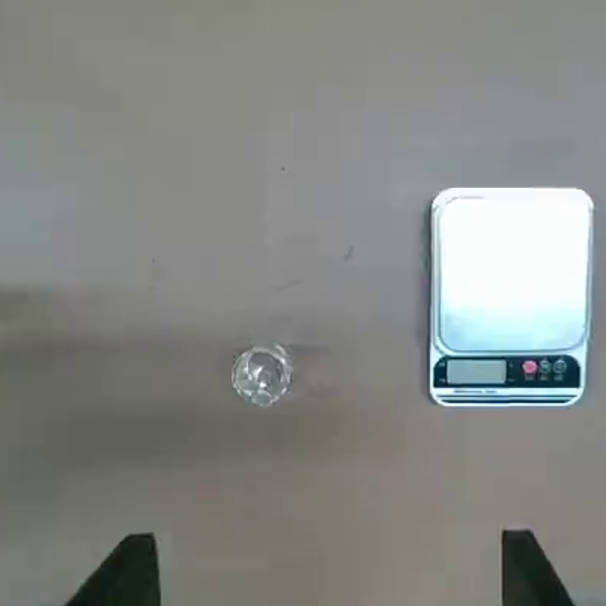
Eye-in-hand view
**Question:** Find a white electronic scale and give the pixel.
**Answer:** x=513, y=277

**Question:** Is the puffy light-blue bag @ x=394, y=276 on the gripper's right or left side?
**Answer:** not found

